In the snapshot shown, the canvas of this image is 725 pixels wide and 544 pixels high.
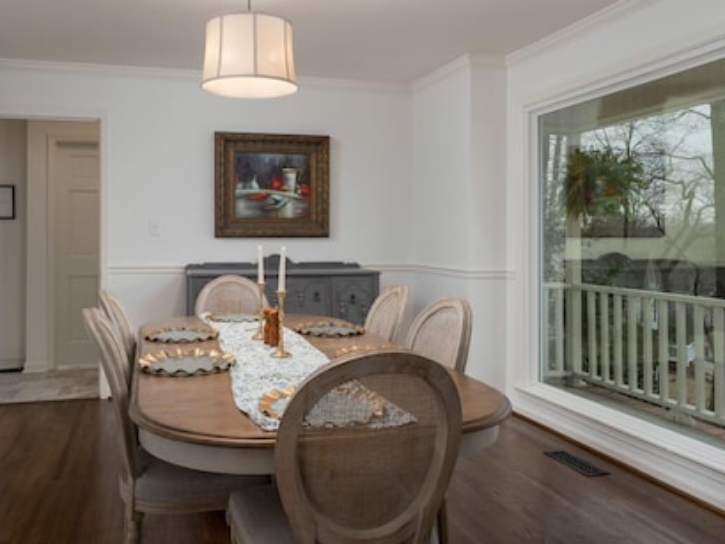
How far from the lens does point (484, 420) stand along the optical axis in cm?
165

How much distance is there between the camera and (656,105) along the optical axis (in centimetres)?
333

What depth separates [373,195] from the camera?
4952mm

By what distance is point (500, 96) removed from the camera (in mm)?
4326

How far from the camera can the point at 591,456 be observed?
357cm

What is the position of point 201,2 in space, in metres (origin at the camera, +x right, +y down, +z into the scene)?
(-0.84, -1.40, 3.04)

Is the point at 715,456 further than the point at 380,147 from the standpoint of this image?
No

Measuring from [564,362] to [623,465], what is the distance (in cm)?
85

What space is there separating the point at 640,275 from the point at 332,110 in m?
2.49

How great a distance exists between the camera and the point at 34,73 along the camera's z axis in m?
4.02

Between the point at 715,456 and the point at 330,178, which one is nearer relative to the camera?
the point at 715,456

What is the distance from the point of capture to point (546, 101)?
13.0 ft

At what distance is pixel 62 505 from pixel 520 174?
11.0ft

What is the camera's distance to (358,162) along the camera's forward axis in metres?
4.89

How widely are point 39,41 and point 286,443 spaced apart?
345 cm

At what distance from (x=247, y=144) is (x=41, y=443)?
245cm

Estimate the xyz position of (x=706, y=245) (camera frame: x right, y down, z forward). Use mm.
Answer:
(1622, -136, 3136)

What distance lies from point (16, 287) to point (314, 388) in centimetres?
480

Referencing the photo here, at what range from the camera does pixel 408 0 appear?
315 cm

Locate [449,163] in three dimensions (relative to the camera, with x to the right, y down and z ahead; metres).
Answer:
(0.62, -0.79, 4.53)

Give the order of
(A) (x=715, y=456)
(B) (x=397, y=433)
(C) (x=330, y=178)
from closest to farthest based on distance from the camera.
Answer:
(B) (x=397, y=433) < (A) (x=715, y=456) < (C) (x=330, y=178)

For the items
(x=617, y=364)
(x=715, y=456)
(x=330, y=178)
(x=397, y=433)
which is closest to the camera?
(x=397, y=433)

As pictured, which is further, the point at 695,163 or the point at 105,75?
the point at 105,75
